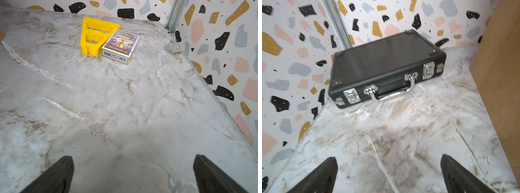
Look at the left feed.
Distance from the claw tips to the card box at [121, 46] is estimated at 9 in.
